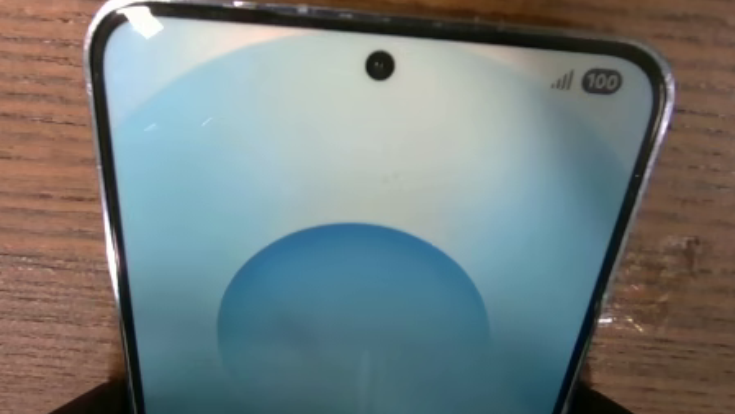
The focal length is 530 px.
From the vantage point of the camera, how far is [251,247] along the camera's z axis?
0.241 feet

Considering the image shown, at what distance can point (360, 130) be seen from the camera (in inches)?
2.65

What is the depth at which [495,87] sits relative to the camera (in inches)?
2.58

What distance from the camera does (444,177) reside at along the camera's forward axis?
7.0 cm

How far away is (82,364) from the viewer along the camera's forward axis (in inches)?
3.57

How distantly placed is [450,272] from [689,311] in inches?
1.77

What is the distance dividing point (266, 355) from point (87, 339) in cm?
3.3

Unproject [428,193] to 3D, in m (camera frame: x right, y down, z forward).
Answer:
(0.008, -0.002, 0.071)

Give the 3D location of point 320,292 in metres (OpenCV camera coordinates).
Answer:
(-0.007, 0.012, 0.076)

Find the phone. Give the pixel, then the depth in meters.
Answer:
(372,259), 0.074 meters

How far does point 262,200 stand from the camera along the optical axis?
7.1 cm

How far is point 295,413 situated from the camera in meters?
0.085

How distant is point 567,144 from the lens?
0.069m

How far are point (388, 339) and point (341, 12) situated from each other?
4.6 cm
